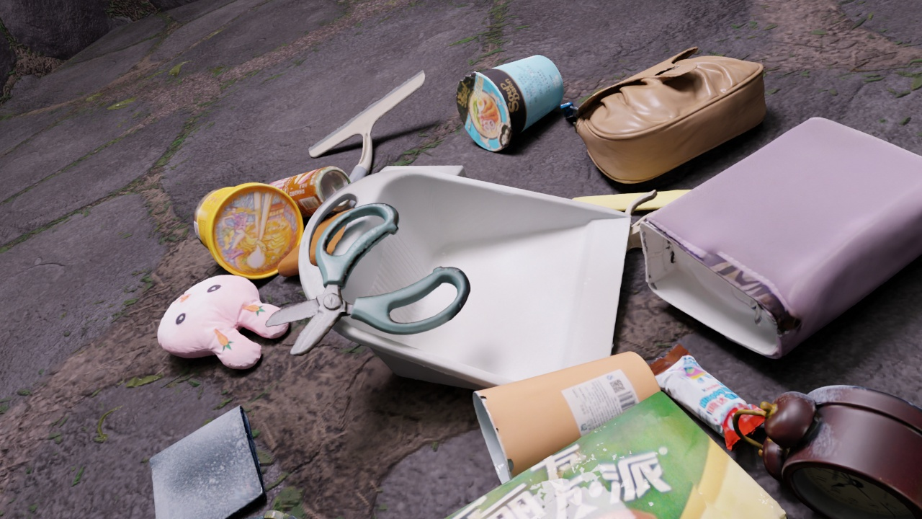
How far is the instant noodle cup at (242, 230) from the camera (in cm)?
85.0
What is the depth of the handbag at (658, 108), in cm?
74.6
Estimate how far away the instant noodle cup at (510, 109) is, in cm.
90.4
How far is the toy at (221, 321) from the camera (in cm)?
75.0
